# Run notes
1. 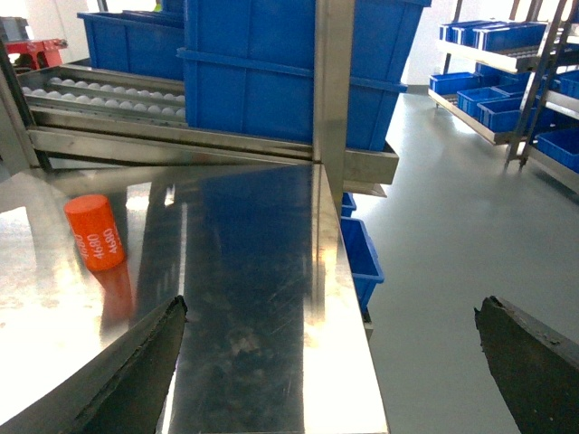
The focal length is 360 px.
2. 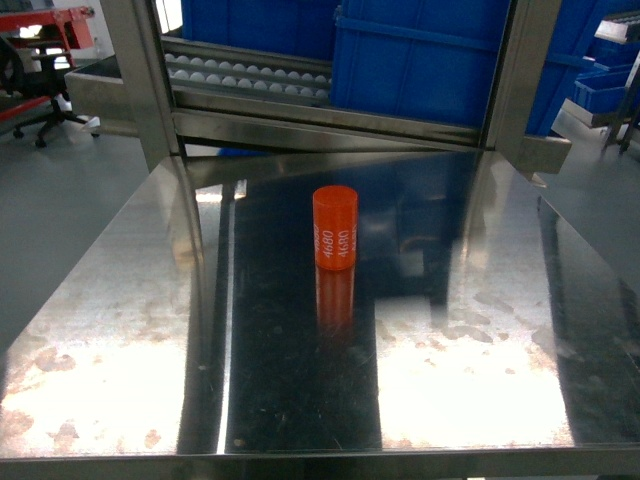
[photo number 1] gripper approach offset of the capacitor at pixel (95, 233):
276 mm.
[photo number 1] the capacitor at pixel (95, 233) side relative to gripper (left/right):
Left.
